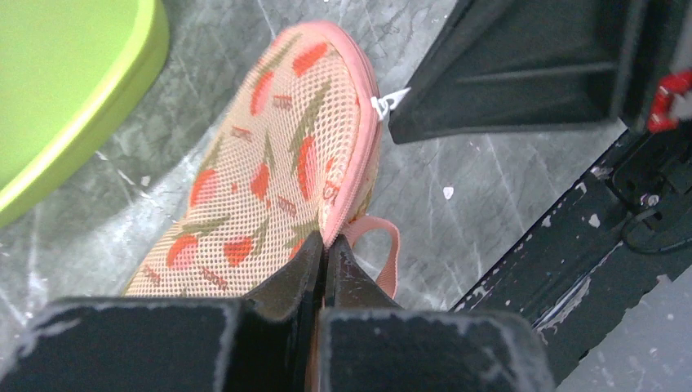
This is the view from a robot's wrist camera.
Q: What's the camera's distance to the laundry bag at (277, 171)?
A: 189 millimeters.
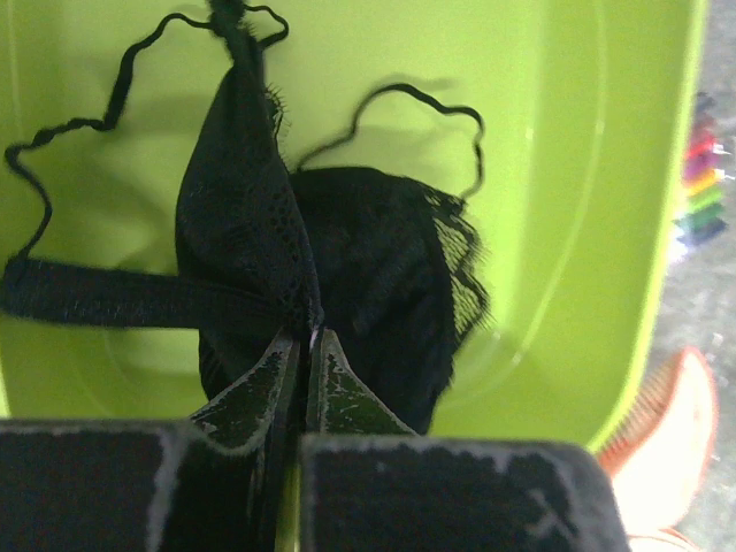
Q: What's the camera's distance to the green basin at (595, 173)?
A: 264 millimeters.
